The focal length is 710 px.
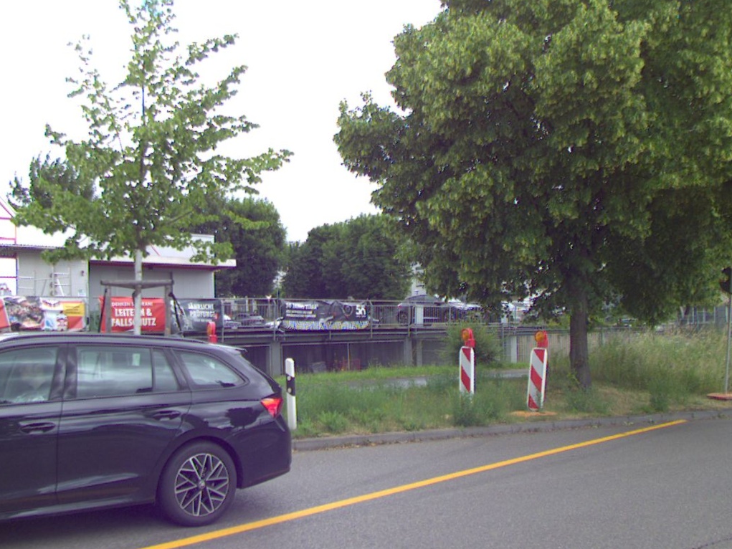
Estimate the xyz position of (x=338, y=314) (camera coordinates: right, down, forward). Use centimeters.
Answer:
(-96, 133, 2464)

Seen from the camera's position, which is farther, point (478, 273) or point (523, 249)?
point (478, 273)

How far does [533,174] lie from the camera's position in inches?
528

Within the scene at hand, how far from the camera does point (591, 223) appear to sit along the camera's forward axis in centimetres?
1508

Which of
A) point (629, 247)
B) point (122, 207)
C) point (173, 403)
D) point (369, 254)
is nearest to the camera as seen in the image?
point (173, 403)

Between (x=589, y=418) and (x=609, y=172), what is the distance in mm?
4520

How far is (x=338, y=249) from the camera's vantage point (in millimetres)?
72692

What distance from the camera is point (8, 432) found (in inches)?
174

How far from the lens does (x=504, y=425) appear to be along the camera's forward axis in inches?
446

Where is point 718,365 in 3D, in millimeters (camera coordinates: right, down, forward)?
(8108, 2098, 17875)

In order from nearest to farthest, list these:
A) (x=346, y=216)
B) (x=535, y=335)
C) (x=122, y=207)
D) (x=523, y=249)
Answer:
(x=122, y=207), (x=523, y=249), (x=535, y=335), (x=346, y=216)

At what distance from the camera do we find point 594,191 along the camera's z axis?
51.7 feet

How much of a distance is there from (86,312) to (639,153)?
1344 cm

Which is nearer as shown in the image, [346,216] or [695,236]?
[695,236]

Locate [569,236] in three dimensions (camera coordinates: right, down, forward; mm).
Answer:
(4118, -724, 15520)

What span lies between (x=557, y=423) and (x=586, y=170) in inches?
206

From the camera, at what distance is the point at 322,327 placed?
23.9 m

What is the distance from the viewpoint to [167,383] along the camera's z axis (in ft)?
18.6

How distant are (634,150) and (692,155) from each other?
967 millimetres

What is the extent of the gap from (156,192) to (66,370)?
5214mm

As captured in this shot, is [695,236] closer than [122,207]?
No

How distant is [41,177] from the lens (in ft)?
30.5

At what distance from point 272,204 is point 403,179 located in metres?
57.9
